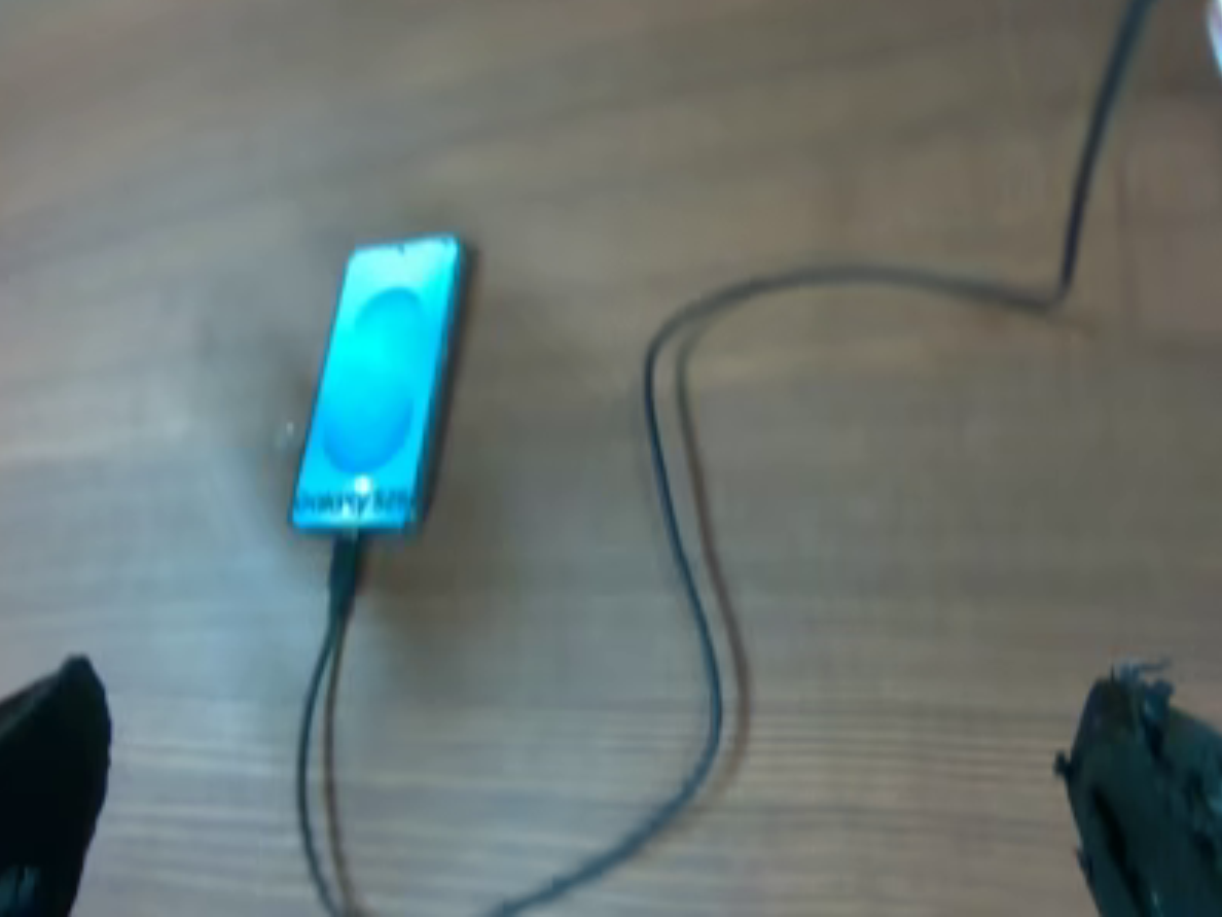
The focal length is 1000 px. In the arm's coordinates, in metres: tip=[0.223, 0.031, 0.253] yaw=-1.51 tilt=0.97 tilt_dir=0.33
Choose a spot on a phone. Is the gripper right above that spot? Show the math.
Phone: pixel (378, 402)
Where the gripper would land: (895, 839)
Gap right in the picture ≈ -0.207 m
Gap up in the picture ≈ 0.182 m
Picture right, in the arm's axes = (cos(yaw), sin(yaw)) = (cos(-1.51), sin(-1.51)) = (0.061, -0.998)
Picture up, in the arm's axes = (-sin(yaw), cos(yaw)) = (0.998, 0.061)
Move = gap right · picture right + gap up · picture up = -0.207 · (0.061, -0.998) + 0.182 · (0.998, 0.061) = (0.169, 0.218) m
Target = tip + move = (0.223, 0.031) + (0.169, 0.218) = (0.392, 0.249) m
Distance to move = √(0.169² + 0.218²) = 0.276 m
Lined up (within 0.02 m)? 0.276 ≥ 0.02, so no
